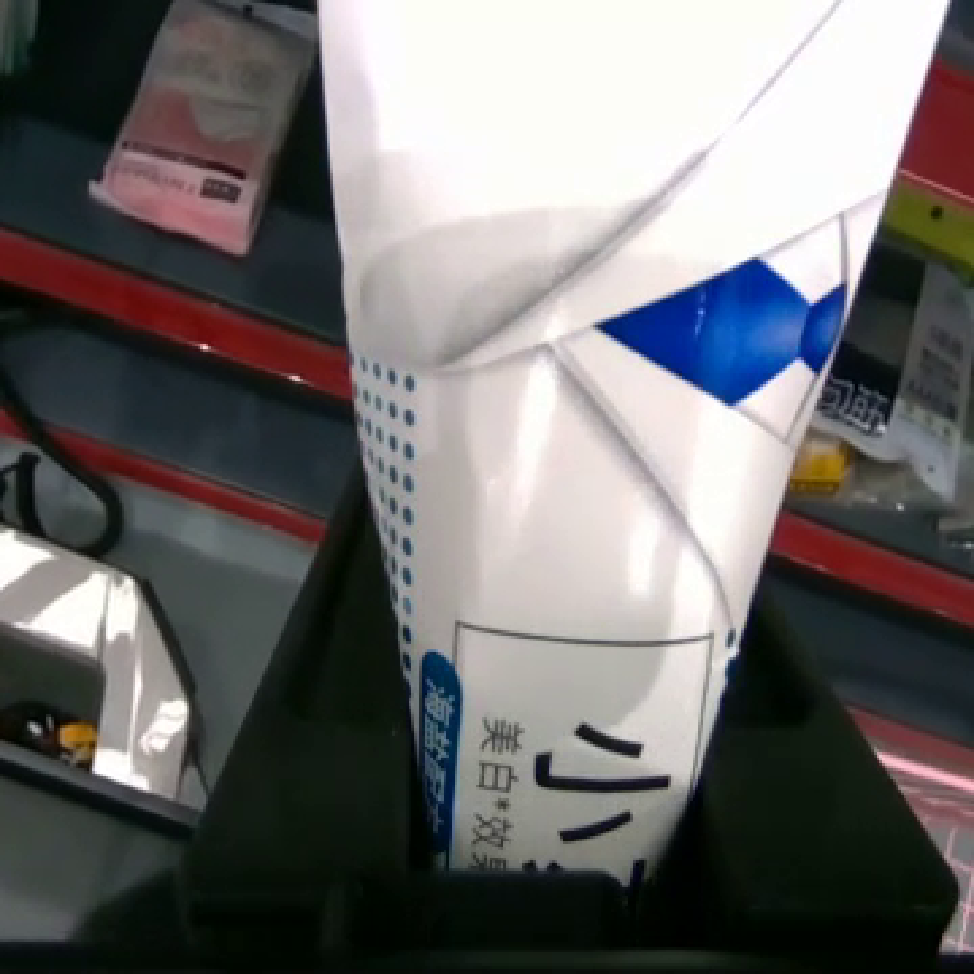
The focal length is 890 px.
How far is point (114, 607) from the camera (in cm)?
88.2
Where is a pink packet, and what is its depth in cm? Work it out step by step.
Location: (188, 174)
Edges: (141, 86), (283, 138)
Span in the image = √((283 − 141)² + (138 − 86)²) = 151 px
Physical span ≈ 11.5 cm
Distance from the camera = focal length × physical span / span in the image = 890 × 11.5 / 151 = 67.8 cm
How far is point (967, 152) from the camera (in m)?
0.302
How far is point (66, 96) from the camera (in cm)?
70.8
